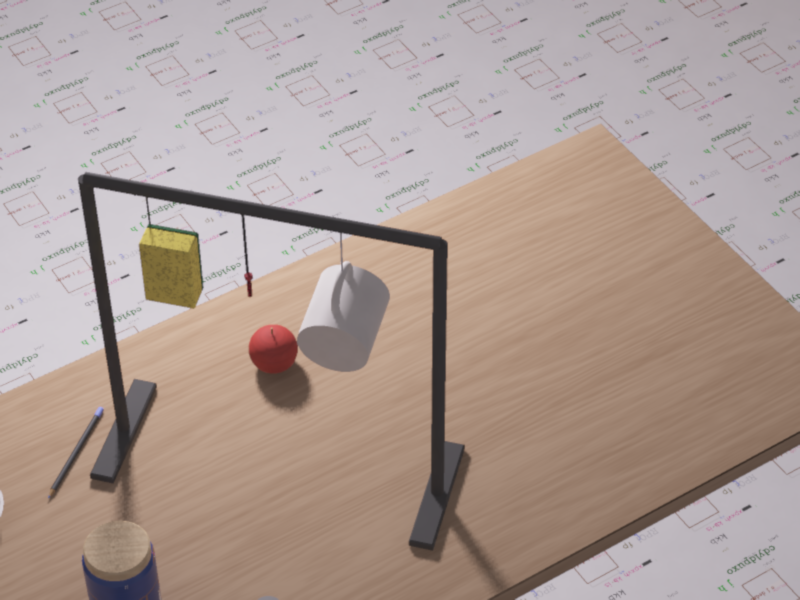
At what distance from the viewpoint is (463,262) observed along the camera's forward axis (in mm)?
2840

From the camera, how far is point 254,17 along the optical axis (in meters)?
4.304

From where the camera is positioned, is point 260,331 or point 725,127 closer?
point 260,331

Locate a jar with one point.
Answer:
[120, 563]

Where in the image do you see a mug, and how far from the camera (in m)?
(343, 318), 2.330 m

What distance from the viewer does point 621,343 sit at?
8.986ft

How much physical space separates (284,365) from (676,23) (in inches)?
73.44

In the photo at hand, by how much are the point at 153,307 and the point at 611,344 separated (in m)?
1.241

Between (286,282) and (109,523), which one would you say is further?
(286,282)

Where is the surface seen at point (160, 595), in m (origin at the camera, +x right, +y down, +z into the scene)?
(-0.271, 0.335, 2.410)

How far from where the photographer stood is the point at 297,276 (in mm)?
2824

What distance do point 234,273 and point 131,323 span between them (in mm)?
212

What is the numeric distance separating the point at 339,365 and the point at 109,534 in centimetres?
31.5

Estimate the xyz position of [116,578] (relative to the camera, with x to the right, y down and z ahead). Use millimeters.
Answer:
(-309, 304, 2322)

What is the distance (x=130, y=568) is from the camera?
7.616 feet

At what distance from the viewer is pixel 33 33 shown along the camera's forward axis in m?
4.273

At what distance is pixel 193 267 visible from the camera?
234.5cm

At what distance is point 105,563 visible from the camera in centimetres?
232.6

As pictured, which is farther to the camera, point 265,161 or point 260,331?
point 265,161
